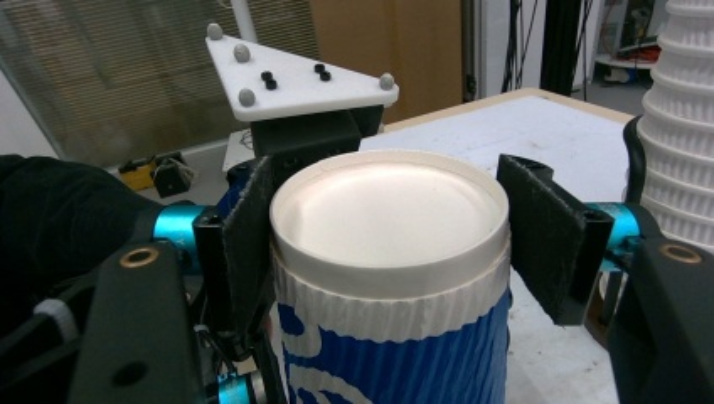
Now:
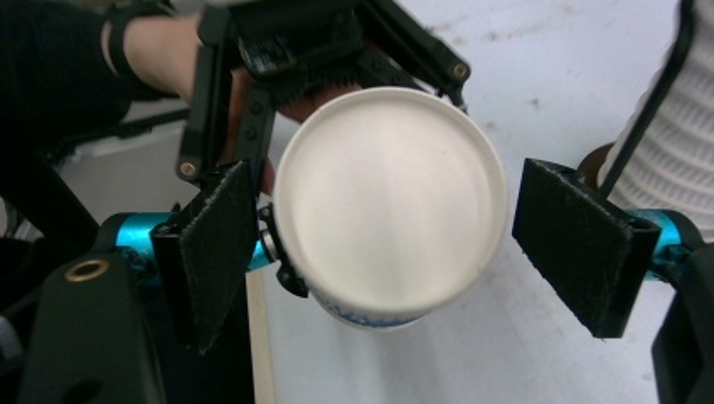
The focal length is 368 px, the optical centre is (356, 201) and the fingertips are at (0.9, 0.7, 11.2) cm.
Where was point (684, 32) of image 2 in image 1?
[635, 156]
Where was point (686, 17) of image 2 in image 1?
[633, 144]
